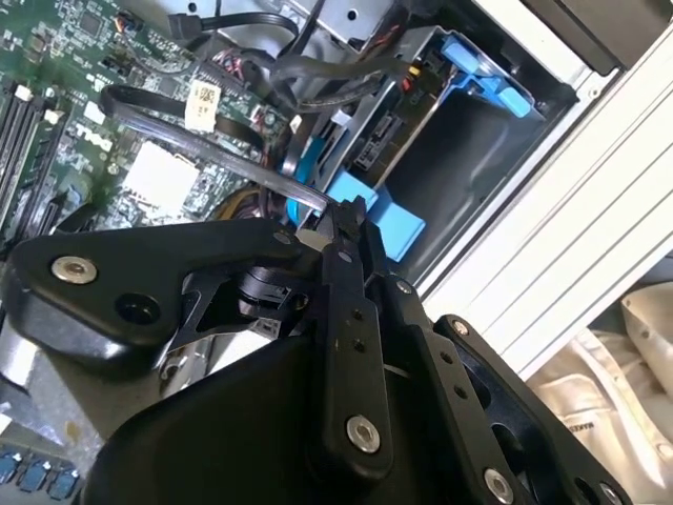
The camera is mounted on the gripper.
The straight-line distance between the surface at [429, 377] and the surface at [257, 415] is 1.4 inches.
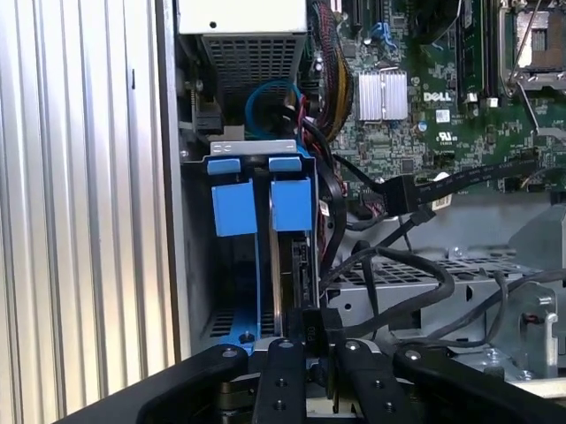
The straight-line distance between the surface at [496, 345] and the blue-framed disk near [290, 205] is 7.0 inches.
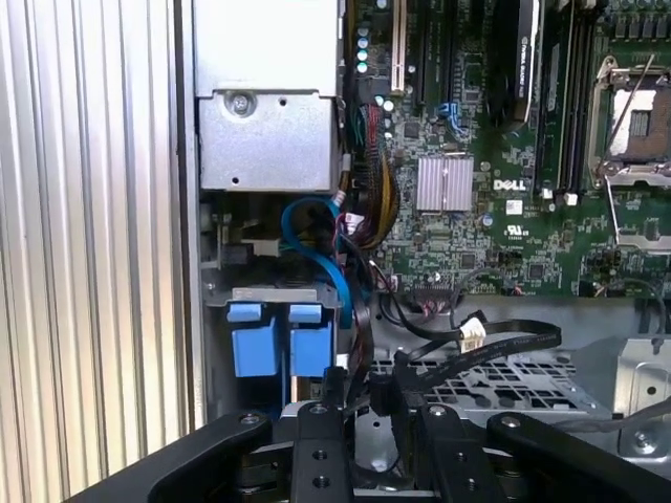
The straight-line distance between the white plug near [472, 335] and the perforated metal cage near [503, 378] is 5.0 inches.
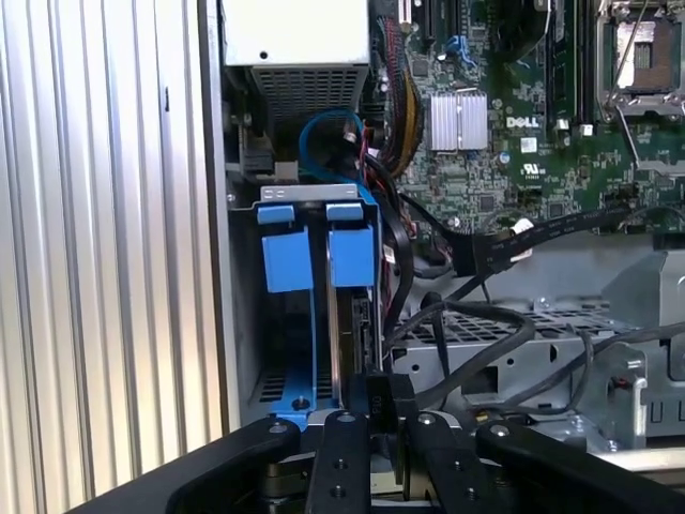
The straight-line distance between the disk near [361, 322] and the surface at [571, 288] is 9.5 inches.
